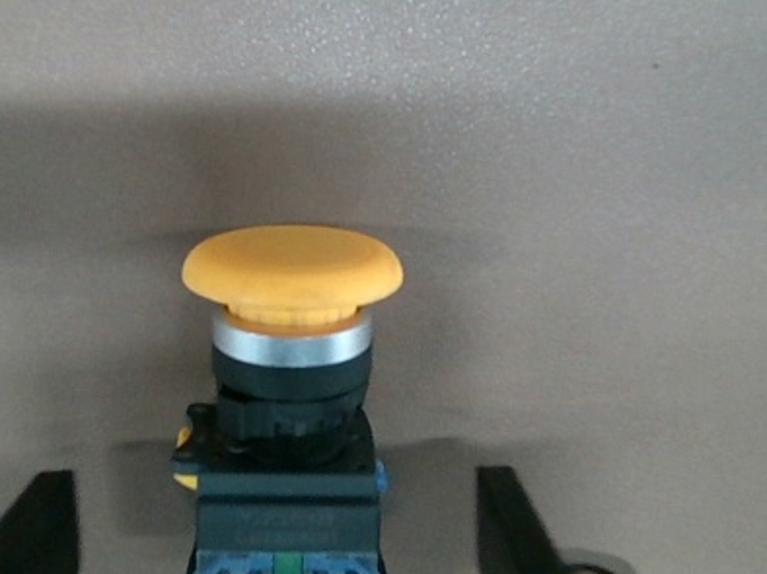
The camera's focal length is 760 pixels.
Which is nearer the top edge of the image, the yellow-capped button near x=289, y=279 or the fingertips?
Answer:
the yellow-capped button near x=289, y=279
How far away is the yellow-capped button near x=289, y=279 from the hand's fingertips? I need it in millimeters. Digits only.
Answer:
63
